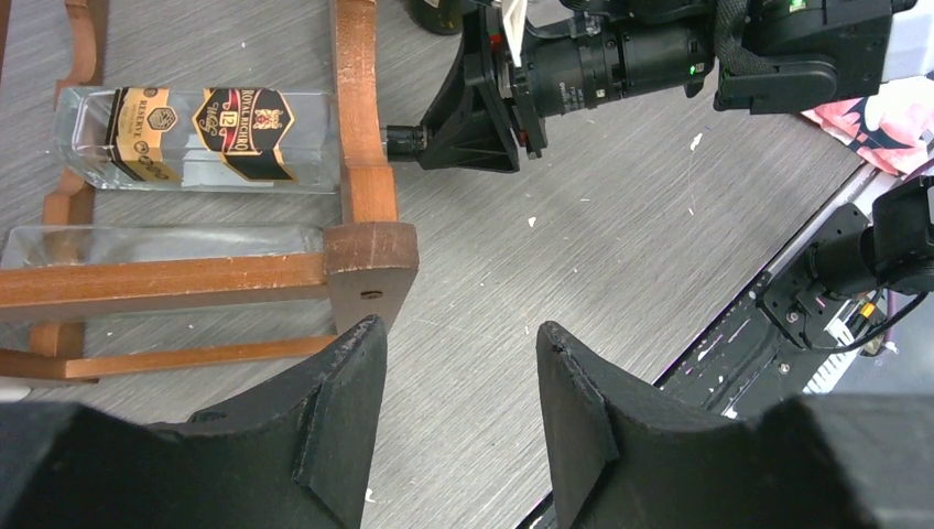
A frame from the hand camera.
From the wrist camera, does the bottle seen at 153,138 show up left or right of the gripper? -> Pretty sure it's left.
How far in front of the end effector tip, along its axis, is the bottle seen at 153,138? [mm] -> I'd say 190 millimetres.
